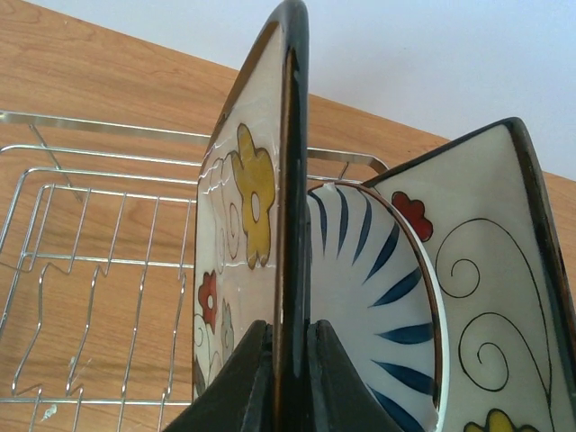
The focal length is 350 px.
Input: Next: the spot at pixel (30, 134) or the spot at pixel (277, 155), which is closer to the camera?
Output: the spot at pixel (277, 155)
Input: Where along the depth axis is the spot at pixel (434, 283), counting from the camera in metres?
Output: 0.155 m
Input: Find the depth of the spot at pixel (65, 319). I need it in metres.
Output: 0.302 m
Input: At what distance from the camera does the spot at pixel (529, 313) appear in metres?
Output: 0.144 m
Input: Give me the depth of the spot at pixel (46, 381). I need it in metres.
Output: 0.286 m
